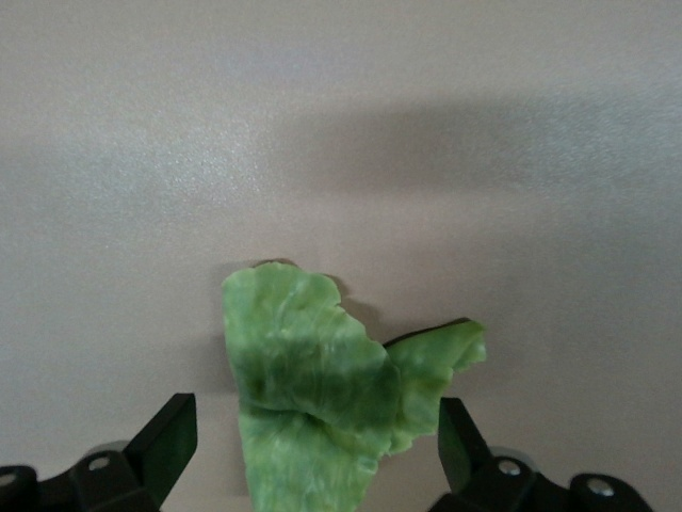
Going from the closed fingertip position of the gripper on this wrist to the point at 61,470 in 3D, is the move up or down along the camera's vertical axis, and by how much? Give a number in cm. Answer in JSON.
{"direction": "down", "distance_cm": 4.1}

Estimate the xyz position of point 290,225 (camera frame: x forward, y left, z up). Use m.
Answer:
(0.171, 0.022, 0.014)

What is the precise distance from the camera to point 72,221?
0.566 feet

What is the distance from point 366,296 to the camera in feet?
0.581

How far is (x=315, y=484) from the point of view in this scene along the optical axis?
166 mm

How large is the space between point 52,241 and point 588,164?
8.81 inches

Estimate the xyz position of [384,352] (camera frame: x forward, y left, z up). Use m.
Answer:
(0.167, -0.016, -0.037)

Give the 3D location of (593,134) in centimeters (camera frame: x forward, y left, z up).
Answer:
(16.0, -9.7, 4.9)

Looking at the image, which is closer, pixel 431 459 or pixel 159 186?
pixel 159 186

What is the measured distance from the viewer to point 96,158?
0.166 meters

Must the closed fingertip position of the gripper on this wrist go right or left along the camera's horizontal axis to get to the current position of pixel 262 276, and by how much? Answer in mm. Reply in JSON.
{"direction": "left", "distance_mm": 22}

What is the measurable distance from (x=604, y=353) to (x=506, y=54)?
0.436 ft

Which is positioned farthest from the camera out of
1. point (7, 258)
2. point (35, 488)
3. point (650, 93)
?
point (7, 258)

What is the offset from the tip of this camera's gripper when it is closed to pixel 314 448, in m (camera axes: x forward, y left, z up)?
(0.004, 0.002, -0.014)

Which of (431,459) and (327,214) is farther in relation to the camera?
(431,459)

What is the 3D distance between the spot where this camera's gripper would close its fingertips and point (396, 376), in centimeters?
3.5

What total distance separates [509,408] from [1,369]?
0.771 ft

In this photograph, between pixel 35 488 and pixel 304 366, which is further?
pixel 304 366

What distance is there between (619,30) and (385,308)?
0.451 ft

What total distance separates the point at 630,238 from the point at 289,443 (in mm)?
163

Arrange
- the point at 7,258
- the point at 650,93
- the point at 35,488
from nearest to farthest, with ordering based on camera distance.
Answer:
the point at 35,488, the point at 650,93, the point at 7,258

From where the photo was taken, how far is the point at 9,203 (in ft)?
0.562

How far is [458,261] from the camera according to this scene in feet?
0.567

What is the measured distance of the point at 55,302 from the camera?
0.181 metres

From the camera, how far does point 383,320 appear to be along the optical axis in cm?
18.0

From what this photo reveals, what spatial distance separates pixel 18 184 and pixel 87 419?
111 millimetres

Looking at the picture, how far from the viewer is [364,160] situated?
0.538 feet
